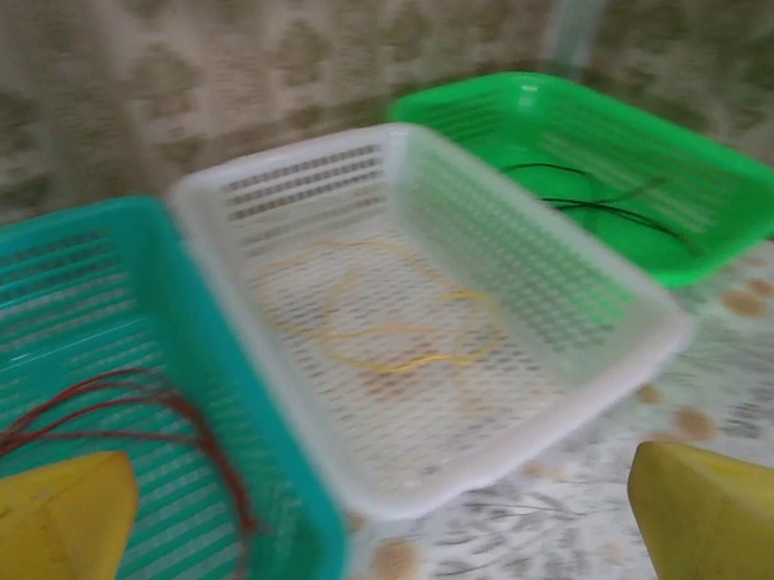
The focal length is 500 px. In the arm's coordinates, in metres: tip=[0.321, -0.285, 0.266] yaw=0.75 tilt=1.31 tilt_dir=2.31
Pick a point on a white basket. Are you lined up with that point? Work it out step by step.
White basket: pixel (402, 441)
Where the gripper would land if lowered vertically: below the picture
Error right in the picture: about 0.026 m
Error up in the picture: about 0.155 m
Picture right, in the arm's axes = (cos(yaw), sin(yaw)) = (cos(0.75), sin(0.75)) = (0.732, 0.682)
Picture up, in the arm's axes = (-sin(yaw), cos(yaw)) = (-0.682, 0.732)
Move = error right * picture right + error up * picture up = 0.026 * (0.732, 0.682) + 0.155 * (-0.682, 0.732) = (-0.087, 0.131) m
Goal = tip + move = (0.321, -0.285) + (-0.087, 0.131) = (0.234, -0.154) m
Length of the move = sqrt((-0.087)^2 + 0.131^2) = 0.157 m
Lined up (within 0.02 m)? 0.157 >= 0.02, so no
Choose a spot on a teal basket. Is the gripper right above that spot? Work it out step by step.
Teal basket: pixel (75, 295)
Where the gripper would land if lowered vertically: below the picture
Error right in the picture: about -0.247 m
Error up in the picture: about 0.264 m
Picture right, in the arm's axes = (cos(yaw), sin(yaw)) = (cos(0.75), sin(0.75)) = (0.732, 0.682)
Picture up, in the arm's axes = (-sin(yaw), cos(yaw)) = (-0.682, 0.732)
Move = error right * picture right + error up * picture up = -0.247 * (0.732, 0.682) + 0.264 * (-0.682, 0.732) = (-0.361, 0.025) m
Goal = tip + move = (0.321, -0.285) + (-0.361, 0.025) = (-0.040, -0.260) m
Length of the move = sqrt((-0.361)^2 + 0.025^2) = 0.362 m
Lined up (within 0.02 m)? 0.362 >= 0.02, so no
